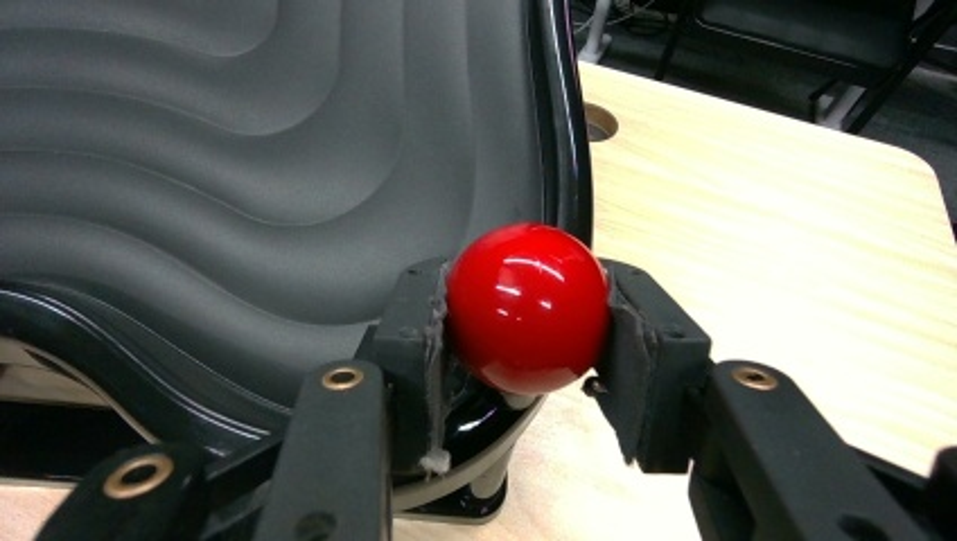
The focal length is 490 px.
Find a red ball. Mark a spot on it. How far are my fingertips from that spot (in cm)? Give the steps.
Where the fingertips would meet: at (516, 308), depth: about 11.2 cm
Red ball: at (527, 276), depth: about 8.9 cm
Ahead = object depth - fingertip depth = 8.9 - 11.2 = -2.3 cm
Right of the fingertips: about 0.0 cm
Down from the fingertips: about -0.7 cm
Total distance = sqrt(ahead^2 + right^2 + down^2) = sqrt((-2.3)^2 + 0.0^2 + (-0.7)^2) = 2.4 cm
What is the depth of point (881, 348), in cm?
25.9
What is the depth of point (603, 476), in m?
0.211
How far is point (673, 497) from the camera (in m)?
0.207
